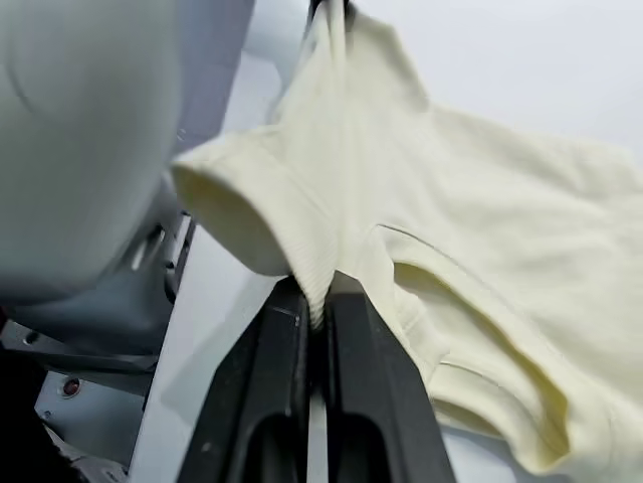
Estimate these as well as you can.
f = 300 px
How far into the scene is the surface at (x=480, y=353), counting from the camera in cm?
approximately 14.6 cm
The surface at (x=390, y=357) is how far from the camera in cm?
approximately 6.2 cm
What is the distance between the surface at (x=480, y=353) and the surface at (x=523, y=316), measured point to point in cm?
approximately 3.5 cm
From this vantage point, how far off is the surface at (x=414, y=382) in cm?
approximately 6.0 cm
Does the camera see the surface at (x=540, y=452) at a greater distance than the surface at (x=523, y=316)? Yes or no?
no
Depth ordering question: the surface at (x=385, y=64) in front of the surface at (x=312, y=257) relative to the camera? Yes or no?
no
